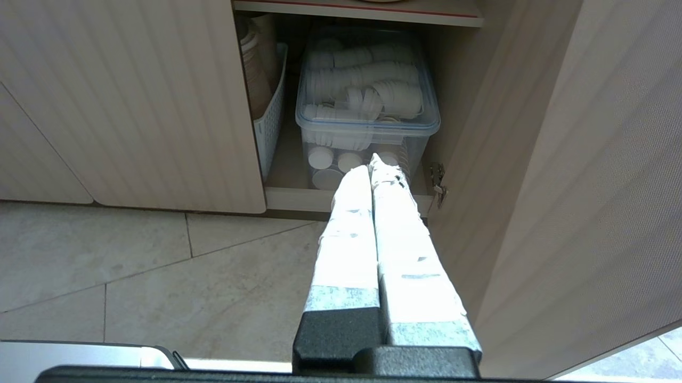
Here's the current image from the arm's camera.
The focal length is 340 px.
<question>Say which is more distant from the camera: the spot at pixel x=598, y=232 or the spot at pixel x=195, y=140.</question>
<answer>The spot at pixel x=195, y=140.</answer>
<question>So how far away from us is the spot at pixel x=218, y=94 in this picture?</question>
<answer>588 mm.</answer>
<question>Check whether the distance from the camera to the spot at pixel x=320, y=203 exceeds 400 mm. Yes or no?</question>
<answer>Yes.</answer>
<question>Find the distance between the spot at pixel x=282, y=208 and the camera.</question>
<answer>866 mm.</answer>
